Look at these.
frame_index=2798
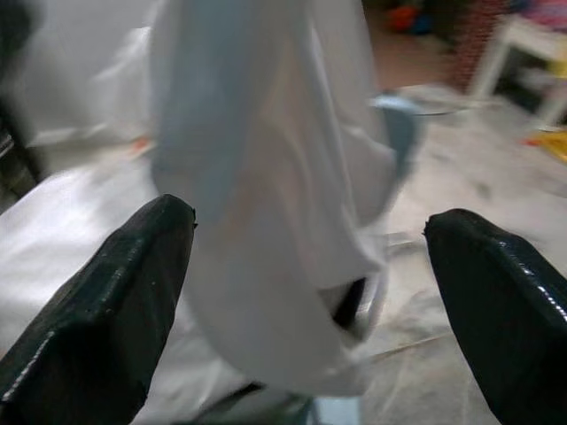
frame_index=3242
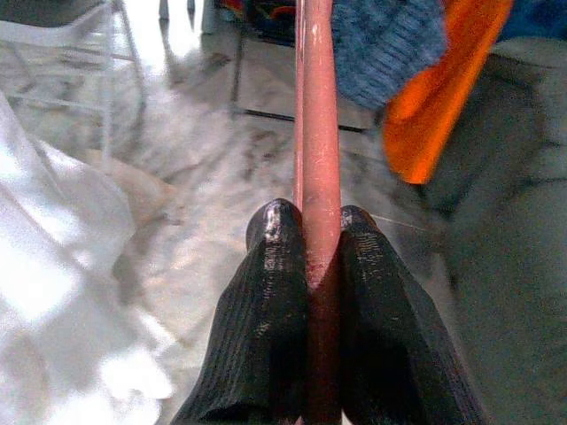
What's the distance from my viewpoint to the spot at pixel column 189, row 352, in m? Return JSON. {"value_m": 0.749}
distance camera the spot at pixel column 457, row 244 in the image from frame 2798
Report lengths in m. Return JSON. {"value_m": 0.083}
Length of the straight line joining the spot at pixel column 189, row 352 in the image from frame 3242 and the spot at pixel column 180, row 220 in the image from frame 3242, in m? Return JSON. {"value_m": 0.348}
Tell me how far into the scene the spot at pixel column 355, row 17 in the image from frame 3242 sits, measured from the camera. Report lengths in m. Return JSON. {"value_m": 0.737}
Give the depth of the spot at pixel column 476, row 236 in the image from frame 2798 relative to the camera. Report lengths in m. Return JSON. {"value_m": 0.078}
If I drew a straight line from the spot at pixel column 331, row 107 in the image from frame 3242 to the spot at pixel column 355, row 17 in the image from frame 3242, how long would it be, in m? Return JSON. {"value_m": 0.753}
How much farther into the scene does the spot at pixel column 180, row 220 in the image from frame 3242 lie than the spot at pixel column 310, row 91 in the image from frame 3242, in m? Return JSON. {"value_m": 0.855}
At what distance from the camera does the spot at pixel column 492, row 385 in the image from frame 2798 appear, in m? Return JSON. {"value_m": 0.071}
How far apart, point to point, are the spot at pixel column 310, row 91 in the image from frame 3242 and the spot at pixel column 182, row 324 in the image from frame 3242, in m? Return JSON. {"value_m": 0.780}
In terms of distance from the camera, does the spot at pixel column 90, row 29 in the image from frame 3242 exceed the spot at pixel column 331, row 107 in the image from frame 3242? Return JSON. {"value": true}
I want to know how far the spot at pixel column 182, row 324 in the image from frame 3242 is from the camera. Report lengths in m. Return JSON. {"value_m": 0.786}
